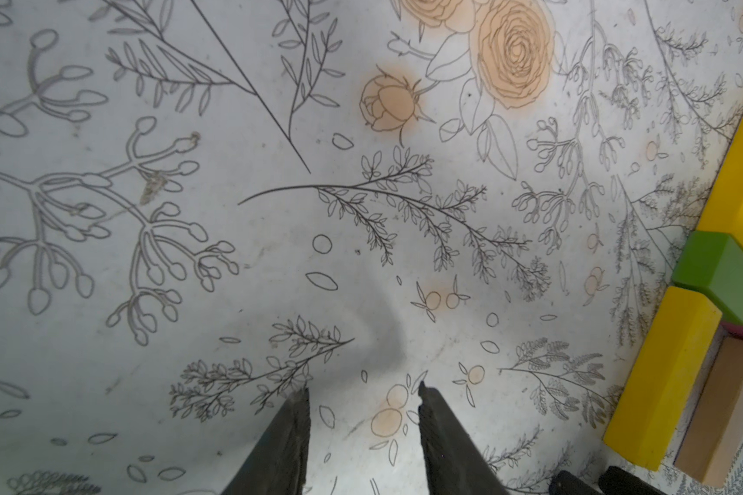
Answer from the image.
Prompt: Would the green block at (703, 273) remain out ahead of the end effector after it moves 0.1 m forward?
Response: nope

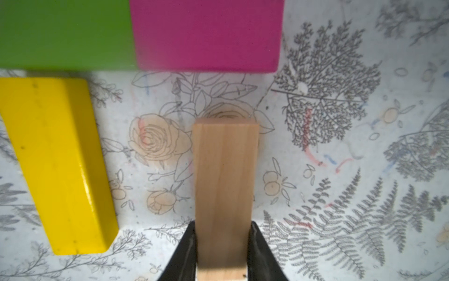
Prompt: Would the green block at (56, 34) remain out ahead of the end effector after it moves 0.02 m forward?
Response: nope

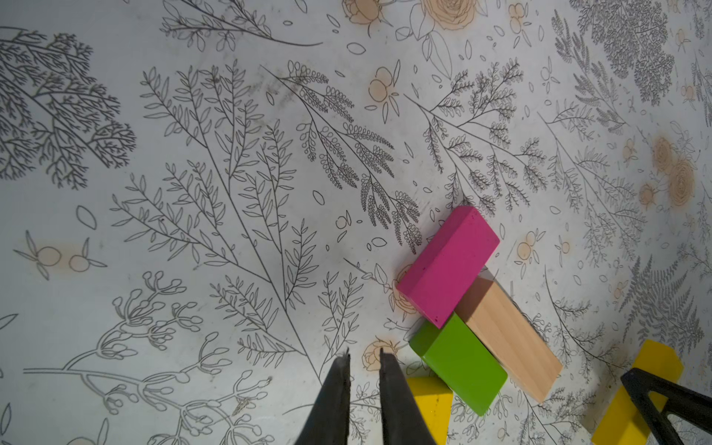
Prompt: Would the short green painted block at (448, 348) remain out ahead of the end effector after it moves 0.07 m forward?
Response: nope

